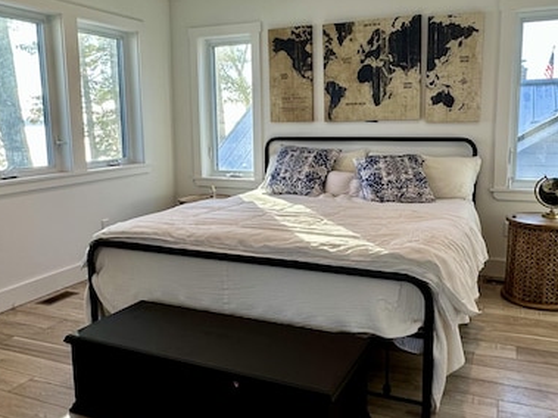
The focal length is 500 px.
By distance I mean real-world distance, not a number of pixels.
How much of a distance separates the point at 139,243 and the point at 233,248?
1.68ft

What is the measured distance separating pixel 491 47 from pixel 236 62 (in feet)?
7.21

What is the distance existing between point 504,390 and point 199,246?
1542 mm

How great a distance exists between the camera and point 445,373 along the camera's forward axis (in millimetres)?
2029

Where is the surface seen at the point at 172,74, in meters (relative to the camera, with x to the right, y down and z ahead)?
(-1.02, -1.30, 4.80)

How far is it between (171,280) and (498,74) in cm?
282

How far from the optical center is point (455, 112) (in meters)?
3.79

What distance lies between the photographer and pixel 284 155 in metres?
4.01

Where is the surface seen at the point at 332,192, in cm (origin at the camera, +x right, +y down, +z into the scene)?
(40, -13, 375)

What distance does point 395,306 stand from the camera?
6.64ft

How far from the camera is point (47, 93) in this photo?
3.69m

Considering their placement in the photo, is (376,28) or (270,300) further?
(376,28)

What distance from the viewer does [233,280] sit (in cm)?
229

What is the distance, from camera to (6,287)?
3422 mm

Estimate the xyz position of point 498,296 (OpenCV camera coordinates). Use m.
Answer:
(1.54, 0.61, 3.49)

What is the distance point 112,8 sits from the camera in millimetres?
4054

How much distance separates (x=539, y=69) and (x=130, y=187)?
11.3 ft

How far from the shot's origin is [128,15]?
422 cm

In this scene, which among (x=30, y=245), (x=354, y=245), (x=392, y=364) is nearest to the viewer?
(x=354, y=245)

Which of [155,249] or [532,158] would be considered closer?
[155,249]

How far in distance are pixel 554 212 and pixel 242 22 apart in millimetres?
2943

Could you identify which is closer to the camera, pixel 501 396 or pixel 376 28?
pixel 501 396

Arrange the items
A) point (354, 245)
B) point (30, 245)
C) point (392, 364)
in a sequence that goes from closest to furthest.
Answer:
point (354, 245) < point (392, 364) < point (30, 245)
